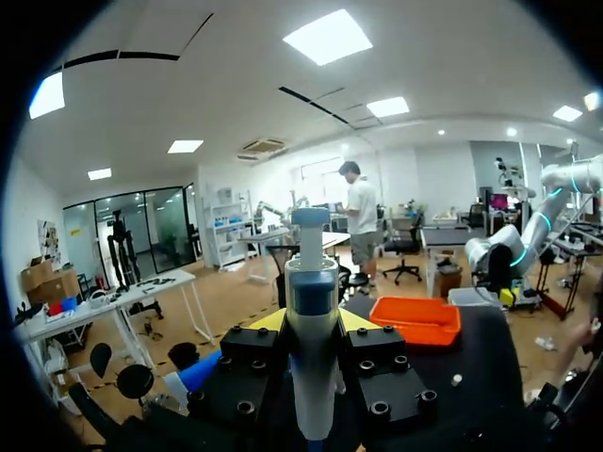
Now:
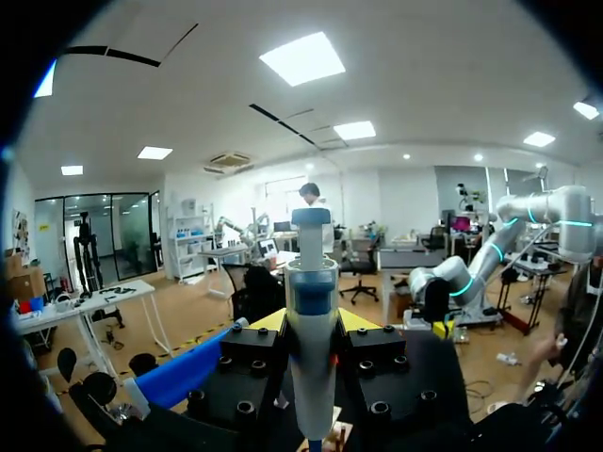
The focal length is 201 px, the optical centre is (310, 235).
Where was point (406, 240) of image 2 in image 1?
[447, 218]
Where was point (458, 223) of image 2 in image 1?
[496, 201]
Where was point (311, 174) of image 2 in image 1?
[346, 155]
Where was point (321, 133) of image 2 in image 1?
[354, 111]
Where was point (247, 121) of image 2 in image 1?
[277, 106]
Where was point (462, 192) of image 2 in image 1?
[500, 167]
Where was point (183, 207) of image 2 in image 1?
[219, 196]
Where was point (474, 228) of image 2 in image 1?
[511, 206]
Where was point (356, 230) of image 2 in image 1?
[396, 209]
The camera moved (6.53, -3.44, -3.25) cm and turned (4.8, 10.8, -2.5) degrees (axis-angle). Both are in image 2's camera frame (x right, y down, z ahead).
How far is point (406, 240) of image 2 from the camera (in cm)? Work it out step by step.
Match in image 1: (447, 218)
Lens distortion: too large to triangulate
Depth by eye ≈ 335.5 cm
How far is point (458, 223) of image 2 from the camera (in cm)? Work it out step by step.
Match in image 1: (496, 201)
Lens distortion: too large to triangulate
Depth by eye ≈ 406.3 cm
